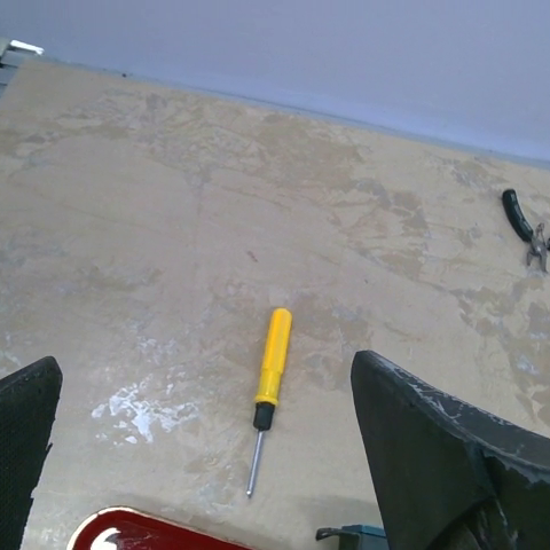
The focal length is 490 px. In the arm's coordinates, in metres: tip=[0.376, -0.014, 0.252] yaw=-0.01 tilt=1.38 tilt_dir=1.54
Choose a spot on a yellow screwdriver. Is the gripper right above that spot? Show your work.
Yellow screwdriver: at (280, 325)
Going straight down, the gripper lands at: (187, 485)
Offset right in the image: about 0.069 m
Offset up in the image: about 0.119 m
Image right, in the arm's axes = (cos(yaw), sin(yaw)) = (cos(-0.01), sin(-0.01)) = (1.000, -0.010)
Image up, in the arm's axes = (-sin(yaw), cos(yaw)) = (0.010, 1.000)
Move = offset right * image right + offset up * image up = 0.069 * (1.000, -0.010) + 0.119 * (0.010, 1.000) = (0.070, 0.118) m
New position = tip + move = (0.376, -0.014) + (0.070, 0.118) = (0.446, 0.104) m
Distance to move = sqrt(0.070^2 + 0.118^2) = 0.137 m
Lined up (within 0.02 m)? 0.137 >= 0.02, so no
